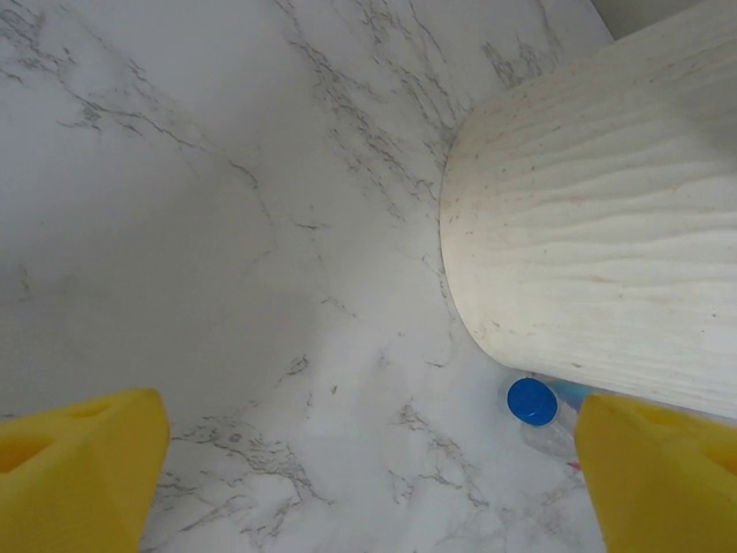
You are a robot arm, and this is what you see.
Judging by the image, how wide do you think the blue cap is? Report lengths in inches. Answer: 1.3 inches.
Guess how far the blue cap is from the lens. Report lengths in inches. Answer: 12.4 inches.
